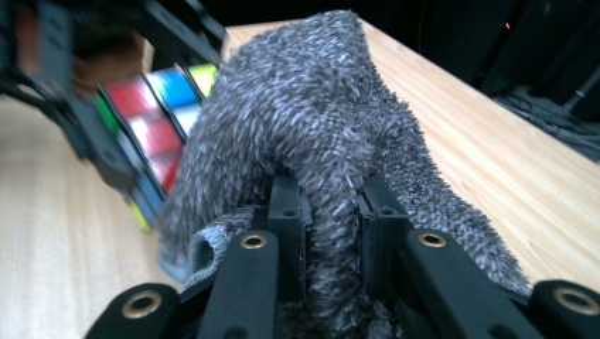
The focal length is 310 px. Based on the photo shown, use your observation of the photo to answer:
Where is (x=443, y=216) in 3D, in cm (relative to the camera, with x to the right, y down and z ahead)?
(5.0, 1.6, 10.5)

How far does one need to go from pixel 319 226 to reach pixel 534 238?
279mm

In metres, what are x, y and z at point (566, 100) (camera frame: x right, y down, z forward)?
(1.462, -0.379, 1.662)

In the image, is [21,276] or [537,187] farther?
[537,187]

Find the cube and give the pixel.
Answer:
[152, 120]

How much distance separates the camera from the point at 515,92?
165.6 cm

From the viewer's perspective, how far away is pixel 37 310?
7.42 inches

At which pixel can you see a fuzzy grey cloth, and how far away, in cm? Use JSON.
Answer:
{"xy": [319, 120], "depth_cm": 9.0}

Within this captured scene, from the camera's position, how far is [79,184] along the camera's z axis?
0.258m

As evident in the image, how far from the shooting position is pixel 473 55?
1348 mm

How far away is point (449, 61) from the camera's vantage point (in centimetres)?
140.0

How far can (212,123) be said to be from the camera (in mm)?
93

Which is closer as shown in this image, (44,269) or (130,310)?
(130,310)

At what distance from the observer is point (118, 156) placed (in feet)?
0.408

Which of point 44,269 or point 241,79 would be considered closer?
point 241,79

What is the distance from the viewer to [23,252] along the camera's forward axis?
0.213m

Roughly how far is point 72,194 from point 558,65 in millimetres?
2122

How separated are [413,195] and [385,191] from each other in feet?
0.114
